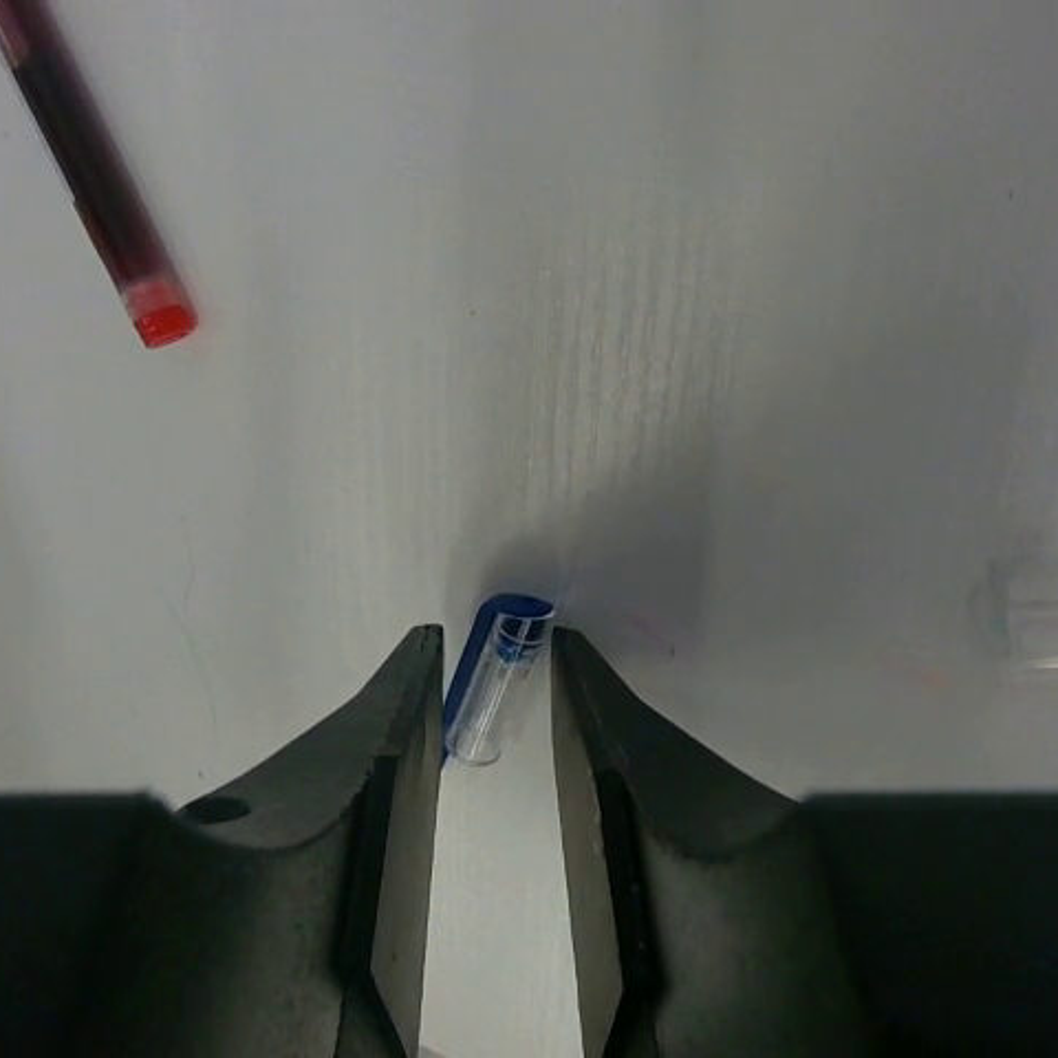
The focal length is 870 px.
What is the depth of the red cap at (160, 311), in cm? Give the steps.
Physical size: about 1.2 cm
Endpoints: (145, 280), (174, 339)
Size in the image = sqrt((174 - 145)^2 + (339 - 280)^2) = 66 px
Depth = focal length * physical size / size in the image = 870 * 1.2 / 66 = 15.8 cm
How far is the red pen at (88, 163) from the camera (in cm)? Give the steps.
Physical size: about 1.0 cm
Endpoints: (65, 175), (116, 150)
Size in the image = sqrt((116 - 65)^2 + (175 - 150)^2) = 57 px
Depth = focal length * physical size / size in the image = 870 * 1.0 / 57 = 15.3 cm
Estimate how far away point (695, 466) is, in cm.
12.9
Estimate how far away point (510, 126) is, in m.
0.124
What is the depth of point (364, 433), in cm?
15.4
